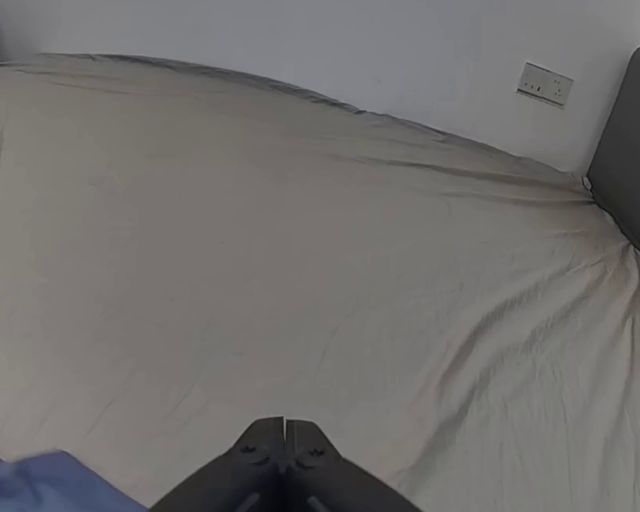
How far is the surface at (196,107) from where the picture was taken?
1.053 m.
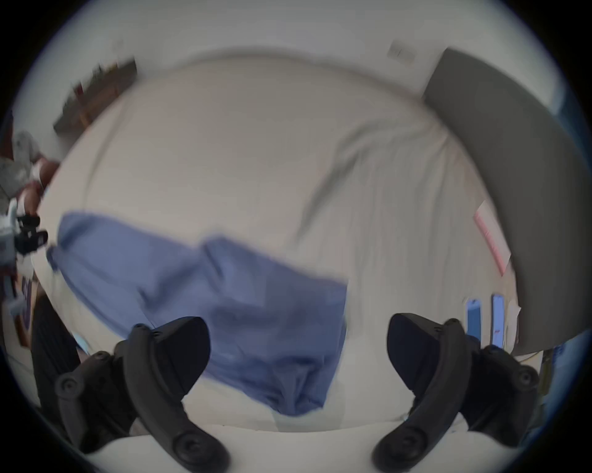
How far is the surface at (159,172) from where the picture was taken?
0.266 m.
